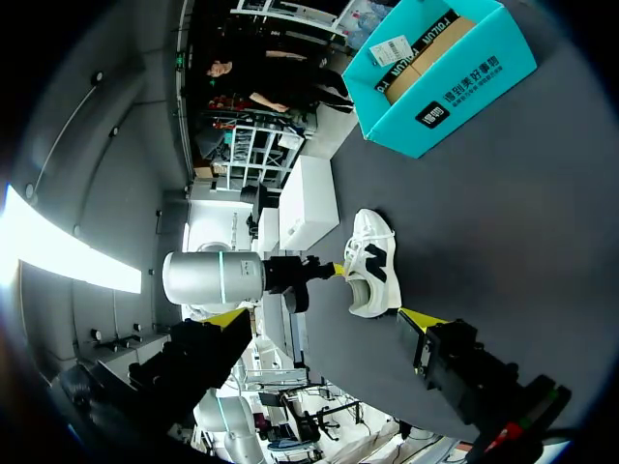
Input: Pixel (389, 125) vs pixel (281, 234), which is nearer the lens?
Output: Pixel (389, 125).
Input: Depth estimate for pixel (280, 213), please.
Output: 107.8cm.
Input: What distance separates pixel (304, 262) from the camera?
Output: 41.3cm.
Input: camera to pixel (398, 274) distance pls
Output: 47.6cm.
